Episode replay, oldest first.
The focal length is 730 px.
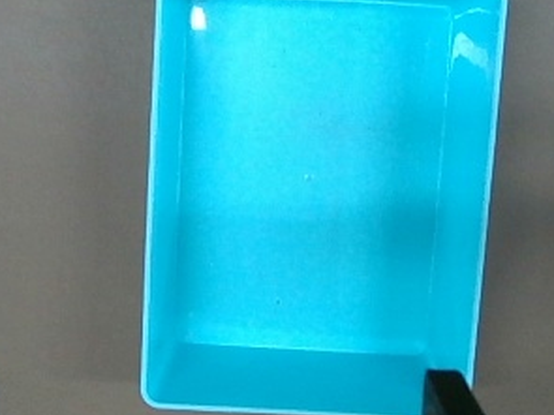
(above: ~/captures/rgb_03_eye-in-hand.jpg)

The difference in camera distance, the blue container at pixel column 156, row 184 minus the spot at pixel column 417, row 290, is -11.0 centimetres.
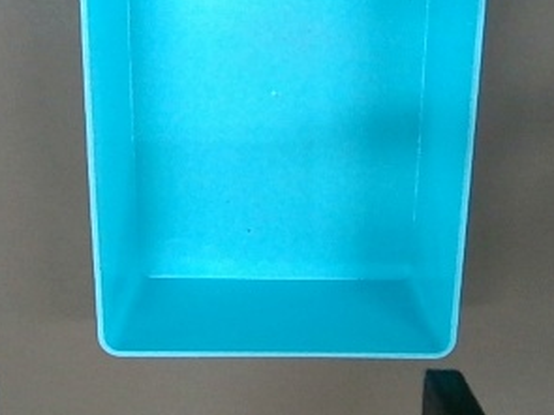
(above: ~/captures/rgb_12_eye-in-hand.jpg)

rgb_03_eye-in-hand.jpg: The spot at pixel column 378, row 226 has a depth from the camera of 62.7 centimetres.
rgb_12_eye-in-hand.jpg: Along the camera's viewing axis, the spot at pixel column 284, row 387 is 63.2 centimetres out.
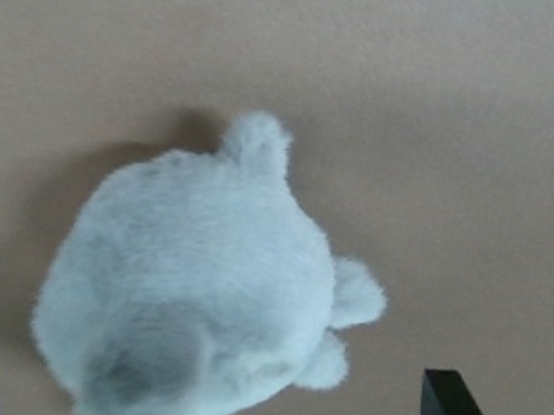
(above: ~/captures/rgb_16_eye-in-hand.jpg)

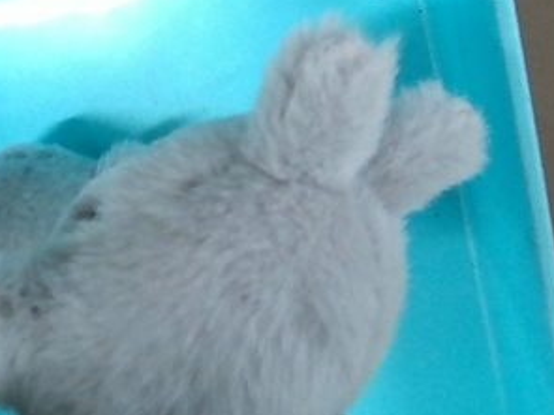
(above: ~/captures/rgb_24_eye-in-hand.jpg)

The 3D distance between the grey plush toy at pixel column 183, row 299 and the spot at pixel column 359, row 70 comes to 4.7 centimetres.
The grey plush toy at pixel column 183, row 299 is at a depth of 11.0 centimetres.
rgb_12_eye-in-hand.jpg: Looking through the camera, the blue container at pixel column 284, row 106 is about 54.7 centimetres away.
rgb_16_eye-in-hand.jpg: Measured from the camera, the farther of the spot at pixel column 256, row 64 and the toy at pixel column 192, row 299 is the spot at pixel column 256, row 64.
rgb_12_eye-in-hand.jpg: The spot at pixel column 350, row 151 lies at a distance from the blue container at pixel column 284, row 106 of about 6.2 centimetres.
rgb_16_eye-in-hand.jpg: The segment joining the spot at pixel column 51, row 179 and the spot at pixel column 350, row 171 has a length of 10.8 centimetres.
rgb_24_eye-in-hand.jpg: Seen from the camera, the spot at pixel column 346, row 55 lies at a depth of 12.0 centimetres.
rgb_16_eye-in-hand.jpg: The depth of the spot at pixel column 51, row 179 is 23.7 centimetres.
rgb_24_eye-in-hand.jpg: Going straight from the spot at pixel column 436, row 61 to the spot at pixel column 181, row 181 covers 16.5 centimetres.
